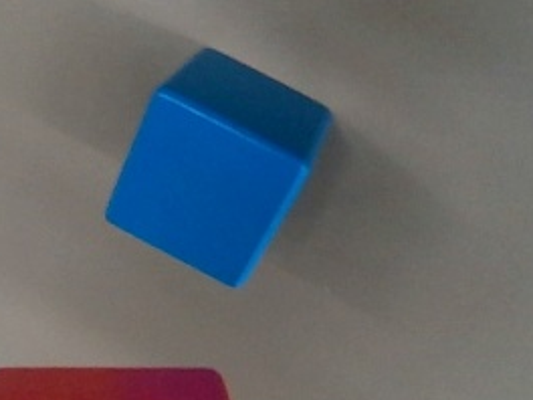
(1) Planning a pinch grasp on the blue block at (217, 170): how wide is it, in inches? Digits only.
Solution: 1.9
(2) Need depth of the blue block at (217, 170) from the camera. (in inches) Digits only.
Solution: 8.9
